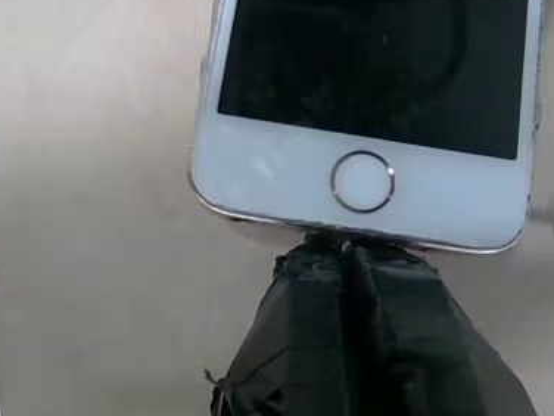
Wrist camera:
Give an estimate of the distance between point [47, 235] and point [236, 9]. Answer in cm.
I get 5.1 cm.
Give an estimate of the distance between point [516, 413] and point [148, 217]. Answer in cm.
I get 6.7 cm.
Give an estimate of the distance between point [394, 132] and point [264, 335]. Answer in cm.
I get 3.9 cm.
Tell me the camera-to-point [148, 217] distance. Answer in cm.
10.3 cm, roughly.
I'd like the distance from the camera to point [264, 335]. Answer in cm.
Maybe 7.2 cm.
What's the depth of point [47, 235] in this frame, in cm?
I'd say 10.3 cm.
